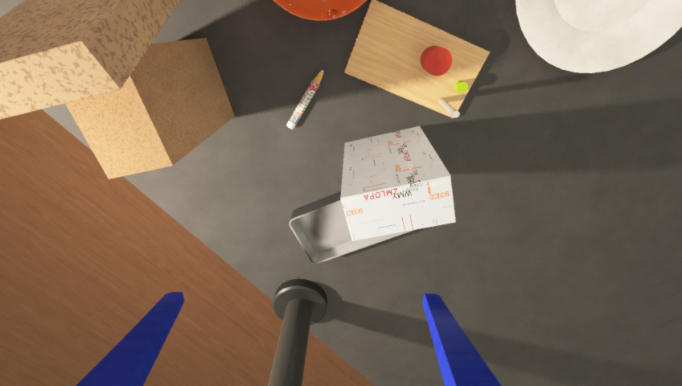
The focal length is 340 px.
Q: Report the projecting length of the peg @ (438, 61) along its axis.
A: roughly 2.9 cm
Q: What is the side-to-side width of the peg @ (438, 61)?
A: roughly 2.9 cm
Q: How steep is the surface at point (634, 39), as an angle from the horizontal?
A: roughly 13°
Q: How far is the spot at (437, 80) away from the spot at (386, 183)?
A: roughly 17.2 cm
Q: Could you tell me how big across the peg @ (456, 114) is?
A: roughly 0.7 cm
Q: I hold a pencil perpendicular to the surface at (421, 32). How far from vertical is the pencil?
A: roughly 0°
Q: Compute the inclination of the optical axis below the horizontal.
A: roughly 63°
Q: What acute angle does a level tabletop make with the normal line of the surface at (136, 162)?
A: roughly 90°
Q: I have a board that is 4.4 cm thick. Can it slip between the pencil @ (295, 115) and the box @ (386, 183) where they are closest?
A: yes
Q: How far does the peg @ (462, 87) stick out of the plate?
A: roughly 1.2 cm
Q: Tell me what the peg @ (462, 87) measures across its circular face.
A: roughly 1.3 cm
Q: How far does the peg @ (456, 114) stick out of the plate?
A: roughly 7.0 cm
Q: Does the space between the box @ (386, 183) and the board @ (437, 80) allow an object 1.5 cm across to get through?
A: yes
